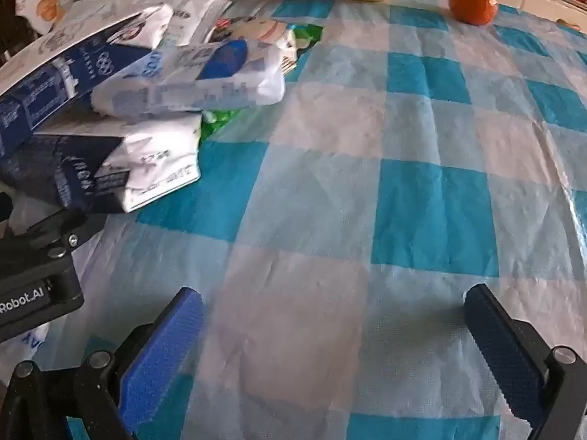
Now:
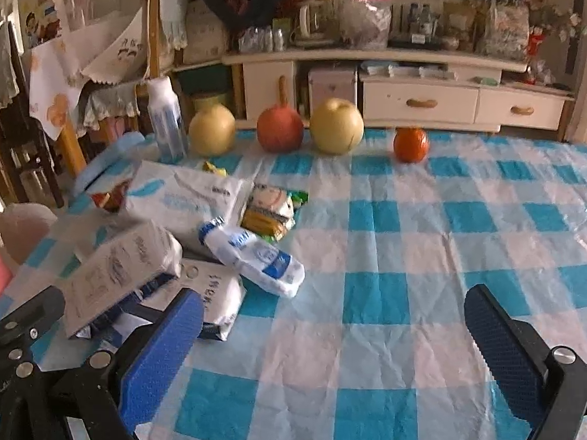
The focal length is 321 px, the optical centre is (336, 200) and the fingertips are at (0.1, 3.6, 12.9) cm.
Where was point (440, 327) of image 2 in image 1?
[546, 287]
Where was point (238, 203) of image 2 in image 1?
[202, 28]
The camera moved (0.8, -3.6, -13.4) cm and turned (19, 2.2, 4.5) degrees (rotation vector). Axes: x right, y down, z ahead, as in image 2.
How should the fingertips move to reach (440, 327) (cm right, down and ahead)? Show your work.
Same point in image 1: (546, 287)
Lens distortion: too large to triangulate
Depth ≈ 23.5 cm
Right of the camera ≈ 8.4 cm
Down from the camera ≈ 10.2 cm
Offset = (right, down, depth) − fingertips = (8.4, 10.2, 23.5) − (0.1, 3.6, 12.9) = (8.3, 6.6, 10.6) cm
Between the fingers? no
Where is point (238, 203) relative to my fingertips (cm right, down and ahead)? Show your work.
Same point in image 1: (202, 28)
Lens distortion: too large to triangulate
Depth ≈ 31.0 cm
Right of the camera ≈ -9.8 cm
Down from the camera ≈ 0.3 cm
Offset = (right, down, depth) − fingertips = (-9.8, 0.3, 31.0) − (0.1, 3.6, 12.9) = (-9.9, -3.3, 18.1) cm
Between the fingers? no
